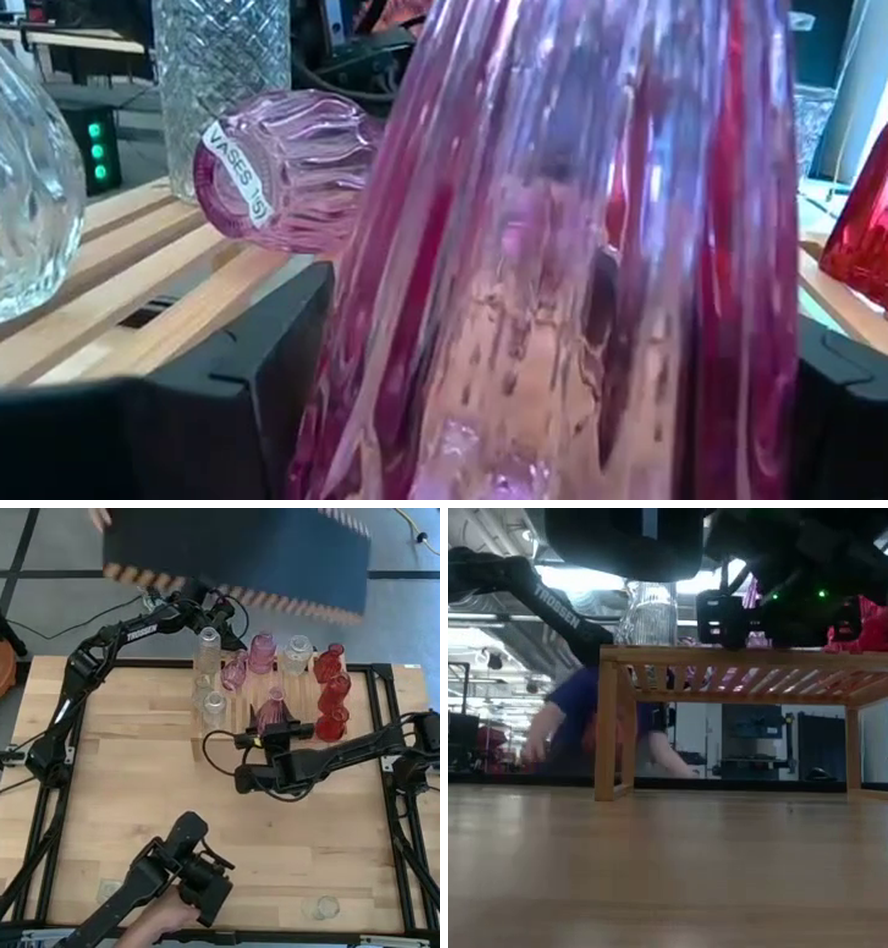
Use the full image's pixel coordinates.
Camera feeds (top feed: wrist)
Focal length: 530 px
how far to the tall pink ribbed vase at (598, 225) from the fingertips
about 1.8 in
